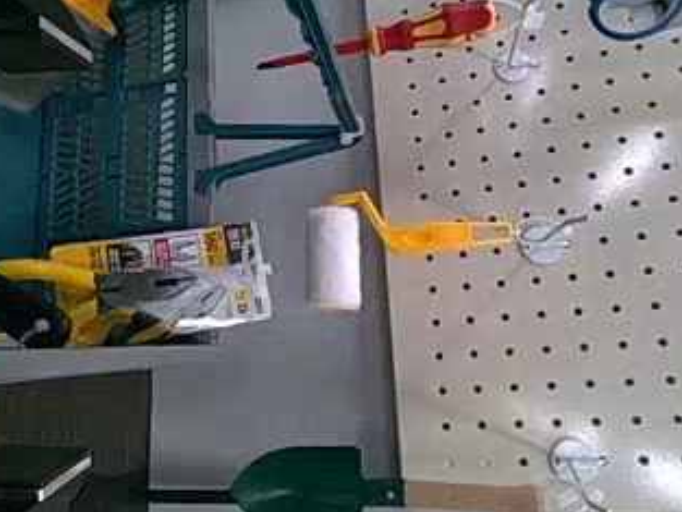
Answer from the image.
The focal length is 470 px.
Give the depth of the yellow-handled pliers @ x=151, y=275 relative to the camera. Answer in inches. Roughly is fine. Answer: It's about 12in away.
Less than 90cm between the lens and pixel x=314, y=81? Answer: Yep.
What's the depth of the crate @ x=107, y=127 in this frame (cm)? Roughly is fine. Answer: 37cm, roughly.
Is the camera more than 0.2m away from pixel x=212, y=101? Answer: Yep.
